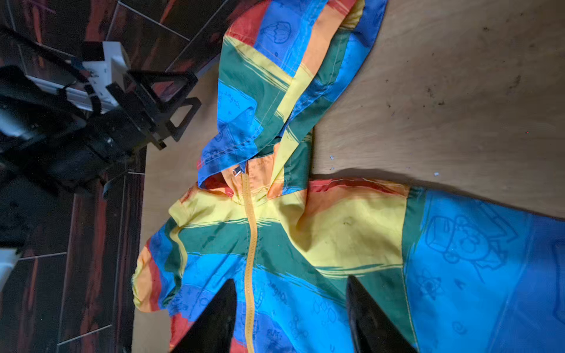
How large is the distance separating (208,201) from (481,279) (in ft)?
1.069

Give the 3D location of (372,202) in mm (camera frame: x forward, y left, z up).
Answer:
(162, -73, -21)

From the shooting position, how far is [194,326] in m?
0.068

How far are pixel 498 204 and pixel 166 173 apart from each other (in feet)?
2.028

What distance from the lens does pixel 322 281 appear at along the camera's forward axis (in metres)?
0.198

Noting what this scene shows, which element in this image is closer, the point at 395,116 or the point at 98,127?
the point at 395,116

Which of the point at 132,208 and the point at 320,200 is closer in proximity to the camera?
the point at 320,200

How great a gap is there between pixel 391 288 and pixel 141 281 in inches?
25.15

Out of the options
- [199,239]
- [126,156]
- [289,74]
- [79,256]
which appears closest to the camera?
[289,74]

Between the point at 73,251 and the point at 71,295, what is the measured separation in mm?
116

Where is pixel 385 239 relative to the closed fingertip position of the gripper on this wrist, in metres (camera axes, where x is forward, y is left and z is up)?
(0.063, -0.081, 0.003)

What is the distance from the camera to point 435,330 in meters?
0.142

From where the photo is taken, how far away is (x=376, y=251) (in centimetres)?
15.7

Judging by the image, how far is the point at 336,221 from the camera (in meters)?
0.167

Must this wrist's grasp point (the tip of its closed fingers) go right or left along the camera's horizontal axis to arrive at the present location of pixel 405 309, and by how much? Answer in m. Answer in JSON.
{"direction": "right", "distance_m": 0.089}

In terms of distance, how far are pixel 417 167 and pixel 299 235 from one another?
0.112 meters

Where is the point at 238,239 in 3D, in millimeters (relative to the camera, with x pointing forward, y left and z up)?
(295, 67, -89)

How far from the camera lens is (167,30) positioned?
36.9cm

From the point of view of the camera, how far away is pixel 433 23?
0.526 ft

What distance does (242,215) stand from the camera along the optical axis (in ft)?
0.930

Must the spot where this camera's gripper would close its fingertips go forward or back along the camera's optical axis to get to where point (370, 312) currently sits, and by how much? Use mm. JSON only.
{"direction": "back", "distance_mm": 25}

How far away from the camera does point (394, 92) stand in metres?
0.175

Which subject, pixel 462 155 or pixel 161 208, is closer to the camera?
pixel 462 155

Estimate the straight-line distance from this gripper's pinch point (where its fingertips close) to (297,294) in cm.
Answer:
13.7

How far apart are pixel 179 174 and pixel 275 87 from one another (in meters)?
0.362

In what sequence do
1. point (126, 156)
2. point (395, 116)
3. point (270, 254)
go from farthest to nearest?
point (126, 156)
point (270, 254)
point (395, 116)

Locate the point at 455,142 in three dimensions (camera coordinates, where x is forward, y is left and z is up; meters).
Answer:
(0.146, -0.126, 0.023)
